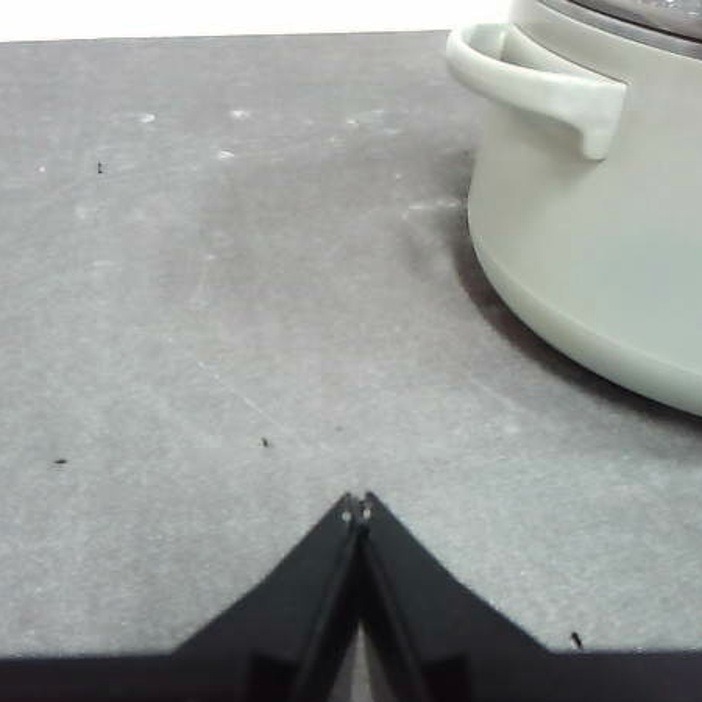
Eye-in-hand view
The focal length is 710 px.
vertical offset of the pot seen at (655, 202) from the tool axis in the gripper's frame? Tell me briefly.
Go 1.7 inches up.
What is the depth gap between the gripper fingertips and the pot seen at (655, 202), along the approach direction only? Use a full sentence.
The pot lies ahead of the gripper tips, along the gripper axis, by 4.3 inches.
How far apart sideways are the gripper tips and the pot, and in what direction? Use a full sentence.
Measured sideways from the fingers, the position of the pot is 3.6 inches right.
